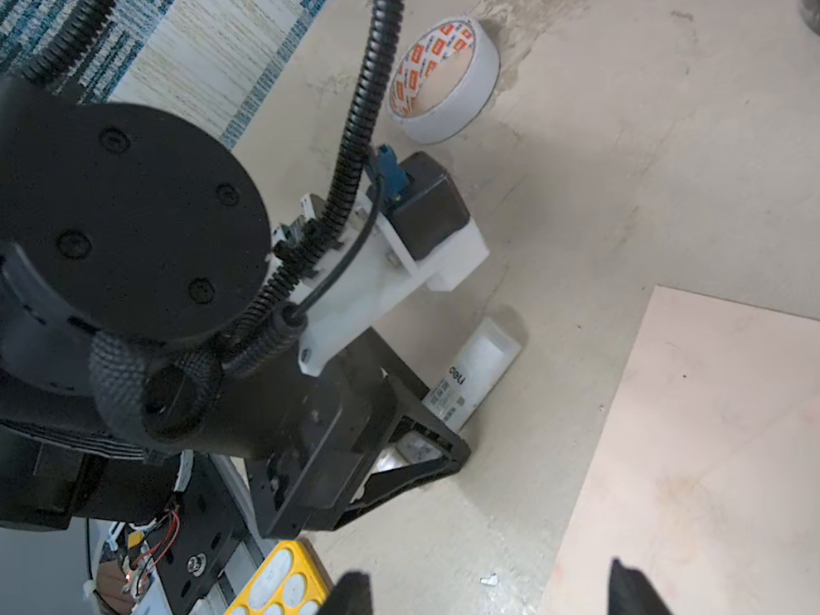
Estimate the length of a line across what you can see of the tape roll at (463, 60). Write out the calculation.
Real size ≈ 8.9 cm
Edges: (396, 121), (490, 40)
Size in the image = √((490 - 396)² + (121 - 40)²) = 124 px
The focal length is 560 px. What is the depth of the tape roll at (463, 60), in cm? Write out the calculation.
Distance from the camera = focal length · real size / size in the image = 560 · 8.9 / 124 = 40.2 cm
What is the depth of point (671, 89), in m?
0.32
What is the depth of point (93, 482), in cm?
36.6
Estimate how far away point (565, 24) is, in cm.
38.9
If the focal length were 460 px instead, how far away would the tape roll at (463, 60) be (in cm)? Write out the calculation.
Distance from the camera = focal length · real size / size in the image = 460 · 8.9 / 124 = 33.0 cm
